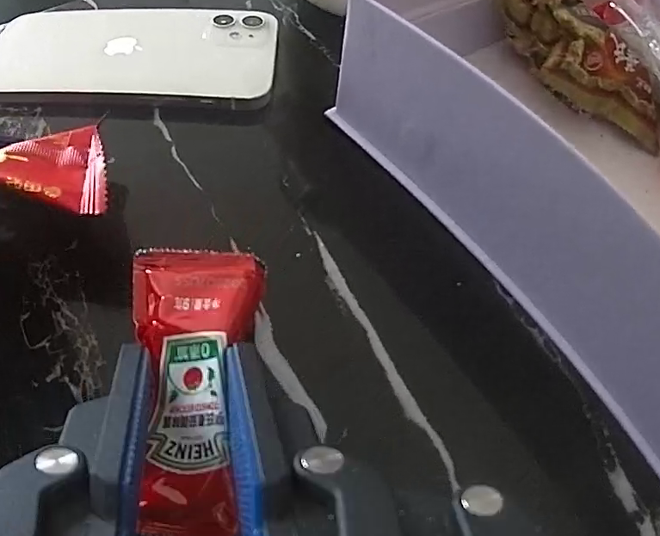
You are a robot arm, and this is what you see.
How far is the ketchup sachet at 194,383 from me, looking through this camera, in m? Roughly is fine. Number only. 0.12
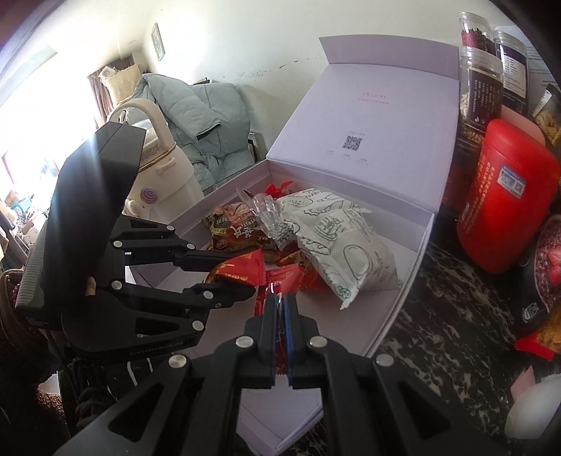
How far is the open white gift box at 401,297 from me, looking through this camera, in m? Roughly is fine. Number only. 0.13
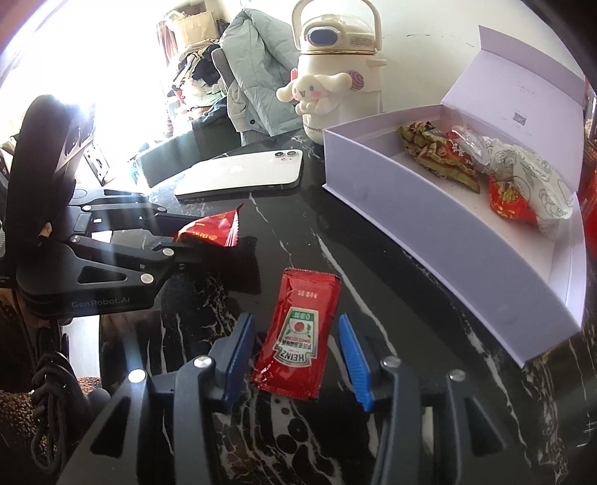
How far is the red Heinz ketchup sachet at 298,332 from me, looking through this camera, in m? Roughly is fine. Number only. 0.12
